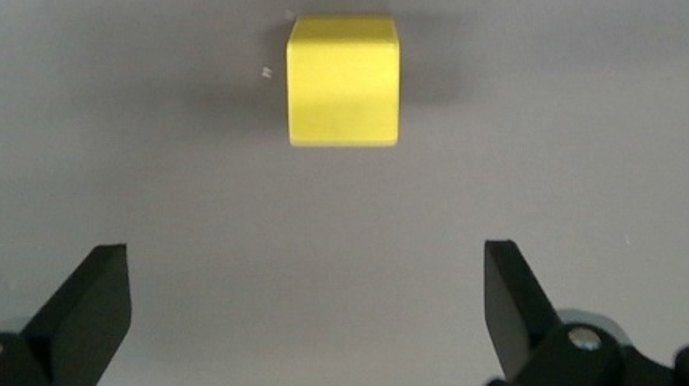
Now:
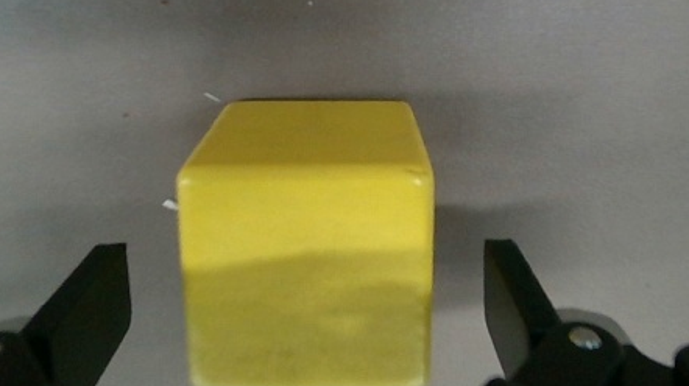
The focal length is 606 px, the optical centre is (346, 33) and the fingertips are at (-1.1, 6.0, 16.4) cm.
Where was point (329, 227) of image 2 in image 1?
[353, 68]
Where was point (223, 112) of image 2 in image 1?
[298, 20]
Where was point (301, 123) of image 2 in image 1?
[338, 25]
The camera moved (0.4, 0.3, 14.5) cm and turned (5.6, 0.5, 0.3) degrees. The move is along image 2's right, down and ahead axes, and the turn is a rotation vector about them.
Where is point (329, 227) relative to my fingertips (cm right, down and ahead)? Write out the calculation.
In image 1: (353, 68)
Lens distortion: small
Without the rotation = (353, 68) rotated by (-5.6, -0.5, -0.3) degrees = (348, 128)
Shift in y = 128 − 227 = -99 px
Pixels from centre = 128 − 33 = 95 px
Depth = (focal length × move down − pixels from centre × move ahead) ÷ shift = (606 × 0.3 − 95 × 14.5) ÷ (-99) = (181.8 − 1377.5) ÷ (-99) = -1195.7 ÷ (-99) = 12.1 cm
Right of the camera = (x − centre x) × depth ÷ focal length = (329 − 346) × 12.1 ÷ 606 = -0.3 cm
Down from the camera = (y − centre y) × depth ÷ focal length = (227 − 33) × 12.1 ÷ 606 = 3.9 cm
From the fingertips = (right, down, depth) − fingertips = (-0.3, 3.9, 12.1) − (-1.1, 6.0, 16.4) = (0.8, -2.1, -4.3) cm
Between the fingers? no
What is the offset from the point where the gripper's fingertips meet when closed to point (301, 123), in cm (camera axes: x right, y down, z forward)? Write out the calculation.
In image 1: (338, 25)
Lens distortion: small
Without the rotation = (338, 25) rotated by (-5.6, -0.5, -0.3) degrees = (333, 84)
Shift in y = 84 − 123 = -39 px
Pixels from centre = 84 − 33 = 51 px
Depth = (focal length × move down − pixels from centre × move ahead) ÷ shift = (606 × 0.3 − 51 × 14.5) ÷ (-39) = (181.8 − 739.5) ÷ (-39) = -557.7 ÷ (-39) = 14.3 cm
Right of the camera = (x − centre x) × depth ÷ focal length = (301 − 346) × 14.3 ÷ 606 = -1.1 cm
Down from the camera = (y − centre y) × depth ÷ focal length = (123 − 33) × 14.3 ÷ 606 = 2.1 cm
From the fingertips = (right, down, depth) − fingertips = (-1.1, 2.1, 14.3) − (-1.1, 6.0, 16.4) = (0.0, -3.9, -2.1) cm
Between the fingers? no
